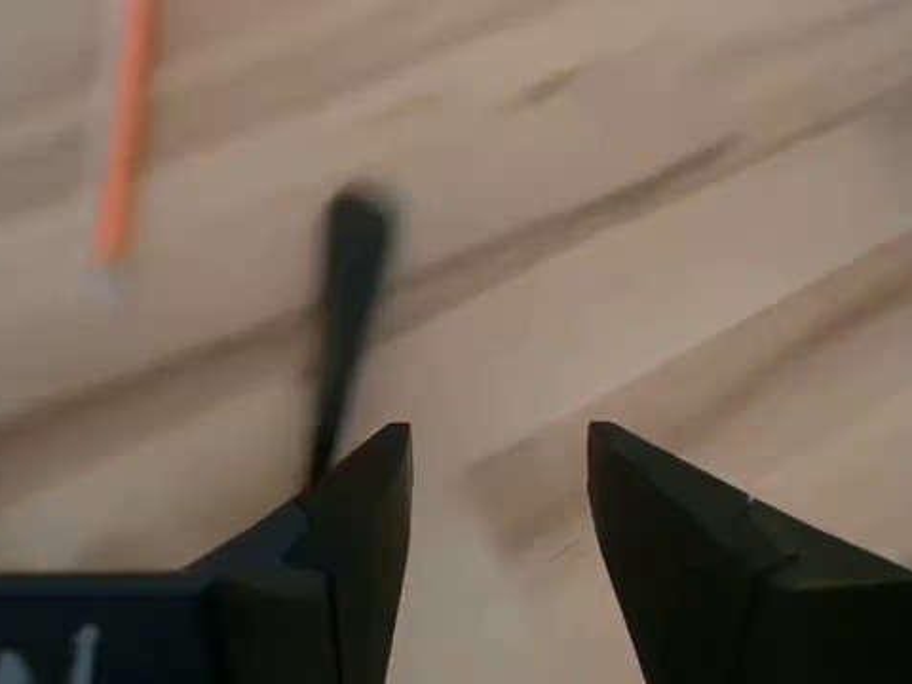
Operator: If the black utensil seen at column 342, row 303 stays put, which way does the orange stick seen at column 122, row 132 go to reach it, right or left?
Robot: Right
Operator: Would a 10 cm forward shift leave the gripper's fingertips short of the black utensil seen at column 342, row 303?
Robot: No
Operator: If the gripper moves 13 cm forward, will its fingertips undershoot the orange stick seen at column 122, row 132?
Robot: No
Operator: Using the orange stick seen at column 122, row 132 as the origin, is the black utensil seen at column 342, row 303 up or down along the image's vertical axis?
Robot: Down
